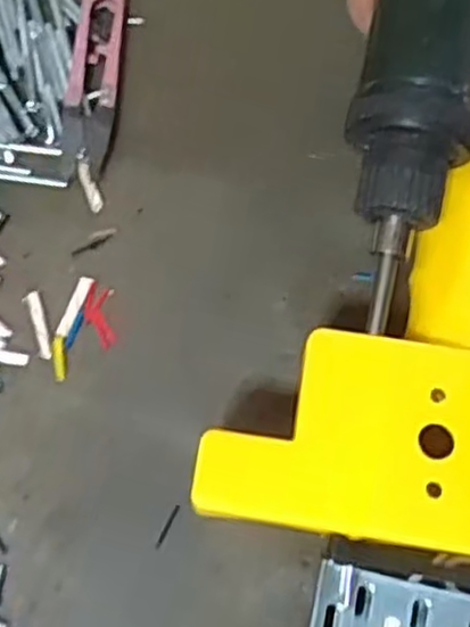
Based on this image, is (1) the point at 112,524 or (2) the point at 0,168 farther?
(2) the point at 0,168

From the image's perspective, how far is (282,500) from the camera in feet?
0.76

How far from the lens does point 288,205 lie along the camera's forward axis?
1.021 feet

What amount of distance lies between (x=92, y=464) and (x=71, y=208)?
4.06 inches

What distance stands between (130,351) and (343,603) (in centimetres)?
11.3

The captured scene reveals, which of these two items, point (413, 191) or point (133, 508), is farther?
point (133, 508)

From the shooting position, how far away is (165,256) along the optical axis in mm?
306

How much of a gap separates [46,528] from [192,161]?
0.15 m

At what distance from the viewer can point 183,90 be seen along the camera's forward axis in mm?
334

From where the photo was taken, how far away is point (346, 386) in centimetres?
24.1

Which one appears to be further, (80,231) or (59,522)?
(80,231)

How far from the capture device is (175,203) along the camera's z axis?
315 millimetres

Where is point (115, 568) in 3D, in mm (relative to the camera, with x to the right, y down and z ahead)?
(-40, 83, 267)

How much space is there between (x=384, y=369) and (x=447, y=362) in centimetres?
2.0

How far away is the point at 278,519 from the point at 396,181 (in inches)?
4.23

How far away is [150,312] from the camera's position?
297 millimetres

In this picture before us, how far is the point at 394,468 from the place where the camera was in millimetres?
234

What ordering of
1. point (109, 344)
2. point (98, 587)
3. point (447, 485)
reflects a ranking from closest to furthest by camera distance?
point (447, 485)
point (98, 587)
point (109, 344)

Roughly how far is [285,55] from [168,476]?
184mm

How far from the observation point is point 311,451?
236 millimetres

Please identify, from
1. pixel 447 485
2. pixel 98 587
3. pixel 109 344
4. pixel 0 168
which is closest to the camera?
pixel 447 485

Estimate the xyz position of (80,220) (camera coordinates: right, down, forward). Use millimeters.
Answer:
(-62, -38, 313)

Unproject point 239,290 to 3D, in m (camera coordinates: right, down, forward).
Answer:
(0.002, -0.009, 0.298)
